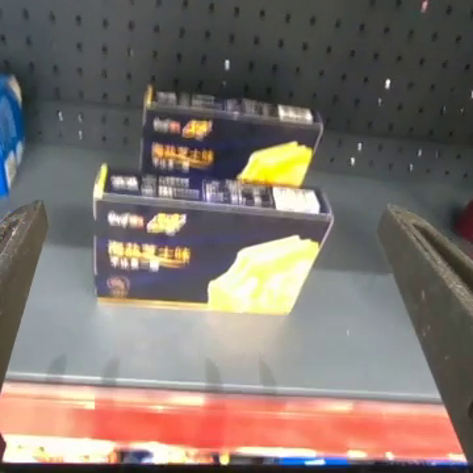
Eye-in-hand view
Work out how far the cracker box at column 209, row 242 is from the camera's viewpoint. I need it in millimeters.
299 millimetres
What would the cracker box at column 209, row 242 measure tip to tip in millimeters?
157 millimetres
